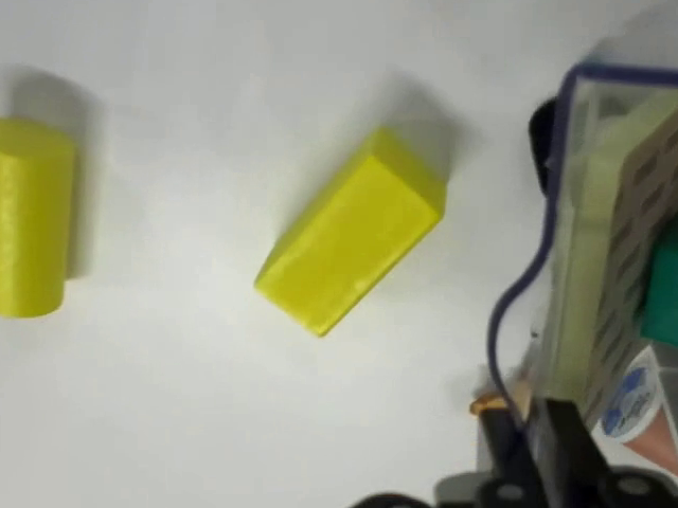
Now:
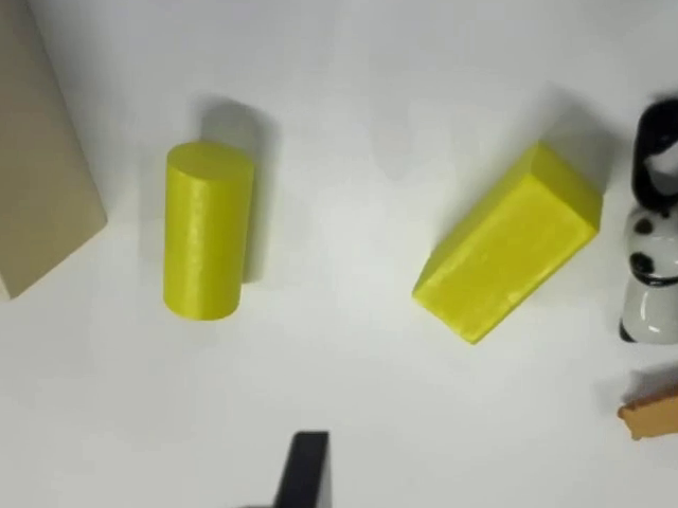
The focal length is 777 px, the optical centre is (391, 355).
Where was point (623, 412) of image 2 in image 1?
[474, 407]
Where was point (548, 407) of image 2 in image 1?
[398, 404]
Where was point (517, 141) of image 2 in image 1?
[359, 126]
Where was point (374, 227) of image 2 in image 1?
[212, 215]
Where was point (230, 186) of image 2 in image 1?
[46, 165]
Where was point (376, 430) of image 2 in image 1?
[220, 435]
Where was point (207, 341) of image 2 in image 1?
[23, 341]
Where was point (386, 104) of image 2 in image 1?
[221, 82]
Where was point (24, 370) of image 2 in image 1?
out of view
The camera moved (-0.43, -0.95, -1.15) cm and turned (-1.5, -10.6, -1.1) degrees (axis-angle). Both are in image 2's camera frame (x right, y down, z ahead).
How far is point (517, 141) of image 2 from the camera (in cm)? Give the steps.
Same point in image 1: (359, 126)
Lens distortion: small
Without the rotation = (359, 126) rotated by (1.5, 10.6, 1.1) degrees = (509, 102)
Shift in y = 102 - 141 = -39 px
Pixels from centre = 102 - 355 = -253 px
Depth = (focal length * move down - pixels from centre * move ahead) / shift = (777 * (-0.95) - (-253) * (-1.15)) / (-39) = (-738.15 - 290.95) / (-39) = -1029.1 / (-39) = 26.4 cm
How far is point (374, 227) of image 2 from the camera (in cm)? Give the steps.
Same point in image 1: (212, 215)
Lens distortion: small
Without the rotation = (212, 215) rotated by (1.5, 10.6, 1.1) degrees = (361, 196)
Shift in y = 196 - 227 = -31 px
Pixels from centre = 196 - 355 = -159 px
Depth = (focal length * move down - pixels from centre * move ahead) / shift = (777 * (-0.95) - (-159) * (-1.15)) / (-31) = (-738.15 - 182.85) / (-31) = -921 / (-31) = 29.7 cm
